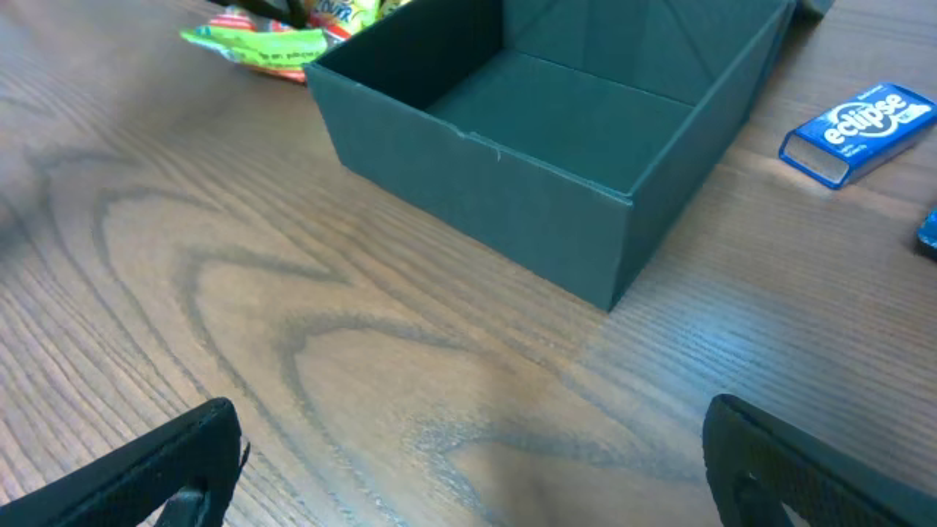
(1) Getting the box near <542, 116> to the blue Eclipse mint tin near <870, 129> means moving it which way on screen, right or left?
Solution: right
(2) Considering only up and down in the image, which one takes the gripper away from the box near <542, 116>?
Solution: down
